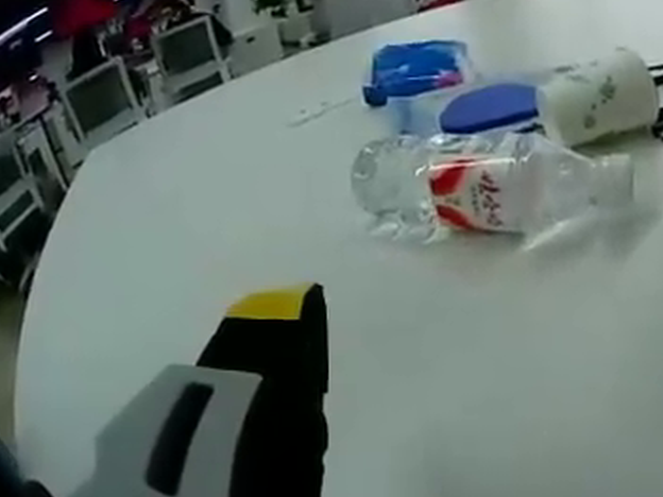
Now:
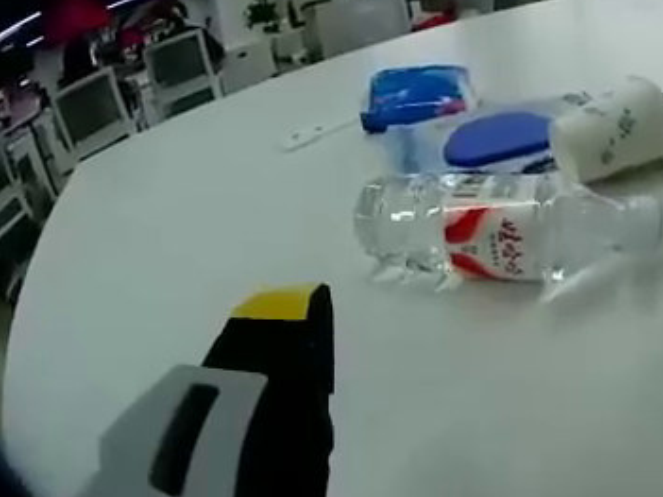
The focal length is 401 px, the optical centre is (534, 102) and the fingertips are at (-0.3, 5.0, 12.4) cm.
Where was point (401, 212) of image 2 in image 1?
[393, 171]
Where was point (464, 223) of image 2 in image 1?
[448, 177]
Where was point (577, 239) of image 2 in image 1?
[554, 193]
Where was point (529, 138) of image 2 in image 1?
[520, 107]
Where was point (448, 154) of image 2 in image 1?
[444, 122]
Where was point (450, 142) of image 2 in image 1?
[446, 112]
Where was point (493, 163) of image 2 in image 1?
[486, 130]
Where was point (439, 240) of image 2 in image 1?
[426, 194]
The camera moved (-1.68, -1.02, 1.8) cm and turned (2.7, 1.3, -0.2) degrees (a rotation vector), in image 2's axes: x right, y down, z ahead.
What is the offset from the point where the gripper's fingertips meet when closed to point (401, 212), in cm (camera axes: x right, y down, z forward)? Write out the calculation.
Same point in image 1: (393, 171)
Lens distortion: too large to triangulate
Estimated depth ~ 21.2 cm
Right of the camera ~ -7.5 cm
Down from the camera ~ 6.2 cm
From the fingertips = (right, down, depth) - fingertips = (-7.5, 6.2, 21.2) - (-0.3, 5.0, 12.4) = (-7.2, 1.2, 8.8) cm
Between the fingers? no
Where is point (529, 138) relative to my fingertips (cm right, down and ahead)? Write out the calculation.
Same point in image 1: (520, 107)
Lens distortion: small
Corrected for the turn = (520, 107) rotated by (-2.7, -1.3, 0.2) degrees = (511, 126)
Shift in x = 511 - 529 = -18 px
Pixels from centre = 511 - 534 = -23 px
Depth = (focal length * move right - pixels from centre * move ahead) / shift = (401 * (-1.68) - (-23) * 1.8) / (-18) = (-673.68 - (-41.4)) / (-18) = -632.28 / (-18) = 35.1 cm
Right of the camera = (x - centre x) * depth / focal length = (529 - 534) * 35.1 / 401 = -0.4 cm
Down from the camera = (y - centre y) * depth / focal length = (138 - 102) * 35.1 / 401 = 3.2 cm
From the fingertips = (right, down, depth) - fingertips = (-0.4, 3.2, 35.1) - (-0.3, 5.0, 12.4) = (-0.1, -1.8, 22.7) cm
Between the fingers? no
